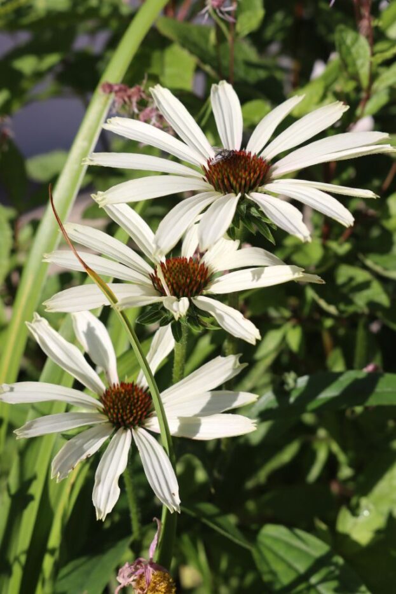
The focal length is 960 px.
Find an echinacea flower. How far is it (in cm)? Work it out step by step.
Position in the image: (170, 275)
Edge pixels: (46, 259), (321, 280)
Size in the image = √((321 − 46)² + (280 − 259)²) = 276 px
Real size ≈ 10.3 cm
Depth = focal length × real size / size in the image = 960 × 10.3 / 276 = 35.8 cm
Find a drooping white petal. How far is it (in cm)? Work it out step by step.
Position in the image: (98, 299)
Edge pixels: (44, 301), (157, 292)
Size in the image = √((157 − 44)² + (301 − 292)²) = 113 px
Real size ≈ 4.1 cm
Depth = focal length × real size / size in the image = 960 × 4.1 / 113 = 34.8 cm
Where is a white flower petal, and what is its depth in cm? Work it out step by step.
Position in the image: (325, 150)
Edge pixels: (272, 169), (388, 135)
Size in the image = √((388 − 272)² + (169 − 135)²) = 121 px
Real size ≈ 4.5 cm
Depth = focal length × real size / size in the image = 960 × 4.5 / 121 = 35.7 cm
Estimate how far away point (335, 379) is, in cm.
44.8
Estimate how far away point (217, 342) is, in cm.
47.3
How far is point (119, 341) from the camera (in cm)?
47.4
